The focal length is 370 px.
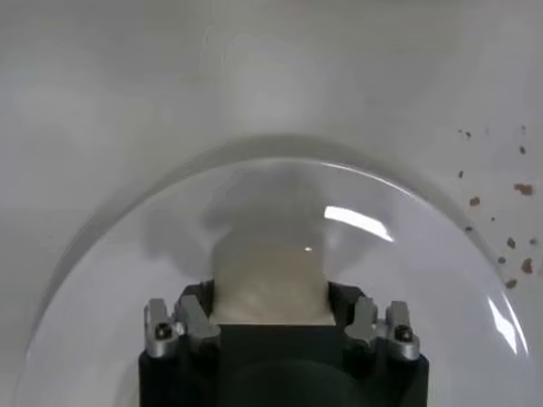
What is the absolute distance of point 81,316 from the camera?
0.206m

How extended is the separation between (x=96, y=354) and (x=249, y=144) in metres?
0.164

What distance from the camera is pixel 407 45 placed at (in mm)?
280

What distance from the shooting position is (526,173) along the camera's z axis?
0.282 metres

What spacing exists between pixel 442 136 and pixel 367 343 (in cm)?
18.6

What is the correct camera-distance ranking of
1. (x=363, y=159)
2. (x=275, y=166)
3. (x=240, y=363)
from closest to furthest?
(x=240, y=363) → (x=275, y=166) → (x=363, y=159)

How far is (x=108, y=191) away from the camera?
23.7cm

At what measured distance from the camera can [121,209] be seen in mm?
237

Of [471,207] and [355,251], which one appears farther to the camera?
[471,207]

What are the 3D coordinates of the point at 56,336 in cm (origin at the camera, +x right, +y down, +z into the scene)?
(-12.2, 7.6, 20.0)

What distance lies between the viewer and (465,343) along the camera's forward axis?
0.250m

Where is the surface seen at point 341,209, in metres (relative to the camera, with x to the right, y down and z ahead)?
(0.045, 0.004, 0.241)

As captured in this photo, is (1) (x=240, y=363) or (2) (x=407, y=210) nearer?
(1) (x=240, y=363)

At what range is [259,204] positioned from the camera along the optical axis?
0.766ft

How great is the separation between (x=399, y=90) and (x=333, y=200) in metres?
0.104

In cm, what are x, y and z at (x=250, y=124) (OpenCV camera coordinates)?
(-1.5, -5.5, 25.7)

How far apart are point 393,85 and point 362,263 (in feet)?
0.437

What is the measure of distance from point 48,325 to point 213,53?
0.203m

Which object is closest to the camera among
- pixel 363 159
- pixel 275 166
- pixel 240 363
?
pixel 240 363

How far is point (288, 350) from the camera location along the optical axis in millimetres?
151

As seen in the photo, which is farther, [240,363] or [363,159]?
[363,159]

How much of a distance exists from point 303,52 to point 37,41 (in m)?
0.185

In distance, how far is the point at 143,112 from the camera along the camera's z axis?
9.71 inches
